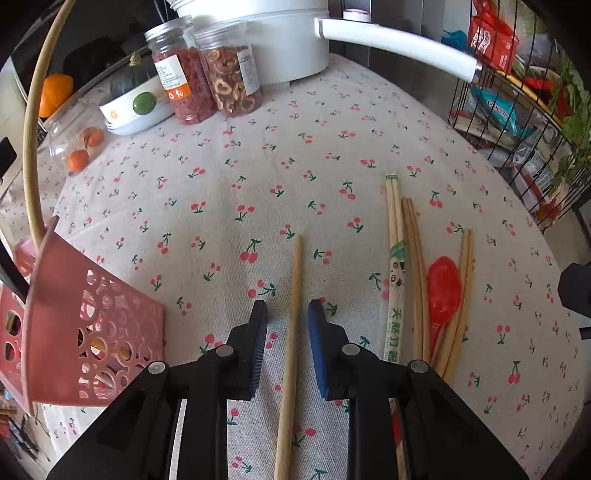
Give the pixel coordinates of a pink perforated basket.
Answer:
(74, 325)

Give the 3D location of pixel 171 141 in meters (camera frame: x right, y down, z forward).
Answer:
(-0.148, -0.136, 0.235)

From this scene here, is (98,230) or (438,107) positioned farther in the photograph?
(438,107)

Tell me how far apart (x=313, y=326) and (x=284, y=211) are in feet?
0.302

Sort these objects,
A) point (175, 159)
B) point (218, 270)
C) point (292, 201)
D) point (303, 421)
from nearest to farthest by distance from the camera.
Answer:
point (303, 421), point (218, 270), point (292, 201), point (175, 159)

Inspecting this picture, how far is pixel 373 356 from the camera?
7.6 cm

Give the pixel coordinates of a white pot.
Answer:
[281,41]

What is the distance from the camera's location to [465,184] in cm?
16.4

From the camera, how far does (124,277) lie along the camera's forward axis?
0.153 meters

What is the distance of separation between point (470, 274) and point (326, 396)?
0.435 ft

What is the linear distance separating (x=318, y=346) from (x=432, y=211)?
0.142 meters

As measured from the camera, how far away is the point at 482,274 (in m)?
0.124

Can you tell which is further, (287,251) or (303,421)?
(287,251)

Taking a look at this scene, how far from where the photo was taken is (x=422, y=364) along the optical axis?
0.220ft

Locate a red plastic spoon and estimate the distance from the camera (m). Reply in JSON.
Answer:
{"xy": [445, 291], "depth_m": 0.117}

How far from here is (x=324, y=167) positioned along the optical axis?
0.186 m

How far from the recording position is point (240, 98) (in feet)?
0.730

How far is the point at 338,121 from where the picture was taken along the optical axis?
0.218 m

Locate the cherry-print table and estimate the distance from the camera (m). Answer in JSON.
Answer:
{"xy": [258, 178], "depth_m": 0.187}

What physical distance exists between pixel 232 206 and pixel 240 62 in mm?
169

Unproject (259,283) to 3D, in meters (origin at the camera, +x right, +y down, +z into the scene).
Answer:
(-0.019, 0.022, 0.142)
